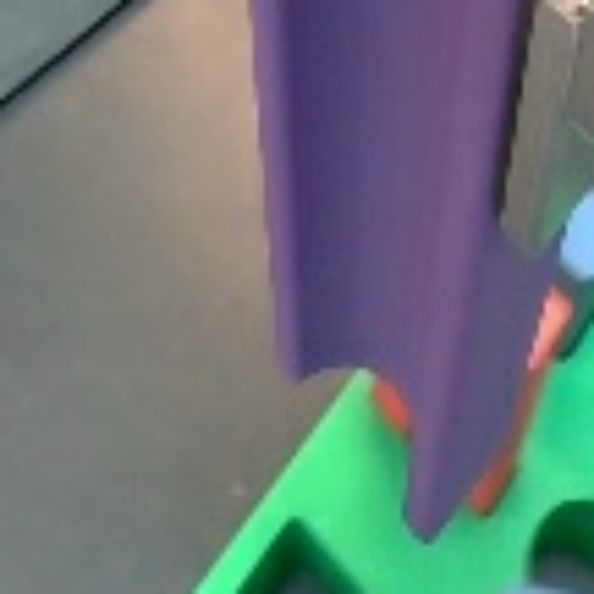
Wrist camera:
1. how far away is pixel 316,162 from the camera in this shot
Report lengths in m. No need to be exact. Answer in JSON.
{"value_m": 0.19}
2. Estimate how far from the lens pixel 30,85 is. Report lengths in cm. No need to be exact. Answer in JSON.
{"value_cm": 53}
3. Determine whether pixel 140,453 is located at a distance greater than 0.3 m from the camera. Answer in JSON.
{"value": true}
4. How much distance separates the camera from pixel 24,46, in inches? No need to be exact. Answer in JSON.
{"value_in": 20}
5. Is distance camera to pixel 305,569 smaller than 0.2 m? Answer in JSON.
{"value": false}
